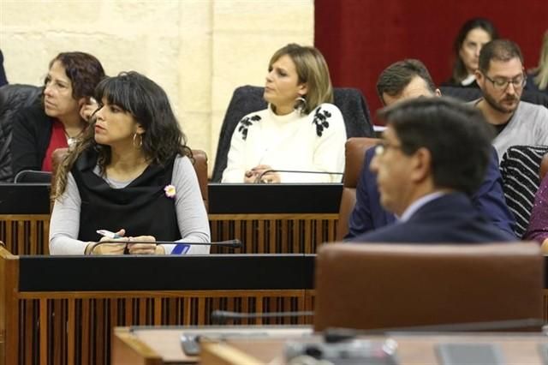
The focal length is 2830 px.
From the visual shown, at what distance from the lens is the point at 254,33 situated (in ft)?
47.8

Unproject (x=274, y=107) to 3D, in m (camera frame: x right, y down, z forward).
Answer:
(0.00, -0.32, 12.26)

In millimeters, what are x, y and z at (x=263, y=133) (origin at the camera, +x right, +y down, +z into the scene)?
(-46, -211, 12125)

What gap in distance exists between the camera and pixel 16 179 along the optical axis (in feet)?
36.0

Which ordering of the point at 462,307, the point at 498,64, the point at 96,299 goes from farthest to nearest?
the point at 498,64, the point at 96,299, the point at 462,307

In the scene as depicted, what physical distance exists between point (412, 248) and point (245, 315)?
331 millimetres

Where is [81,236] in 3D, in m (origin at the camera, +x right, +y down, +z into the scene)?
(-0.61, 0.17, 9.03)

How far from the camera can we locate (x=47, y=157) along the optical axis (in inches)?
464

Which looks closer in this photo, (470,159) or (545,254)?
(470,159)

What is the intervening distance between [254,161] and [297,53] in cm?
57

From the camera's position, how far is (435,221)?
212 inches

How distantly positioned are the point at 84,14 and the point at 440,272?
953 centimetres

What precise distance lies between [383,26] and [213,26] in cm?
207

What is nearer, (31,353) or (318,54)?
(31,353)

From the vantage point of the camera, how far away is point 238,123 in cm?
1245

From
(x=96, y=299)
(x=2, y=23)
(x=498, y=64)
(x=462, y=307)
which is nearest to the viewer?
(x=462, y=307)

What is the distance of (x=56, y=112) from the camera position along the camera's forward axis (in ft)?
38.5

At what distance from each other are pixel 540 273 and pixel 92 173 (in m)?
3.82

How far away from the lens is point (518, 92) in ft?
35.7

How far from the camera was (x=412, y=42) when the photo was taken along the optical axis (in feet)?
54.9

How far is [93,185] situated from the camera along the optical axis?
8.95m

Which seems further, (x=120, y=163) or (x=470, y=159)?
(x=120, y=163)

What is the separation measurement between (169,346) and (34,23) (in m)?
9.27
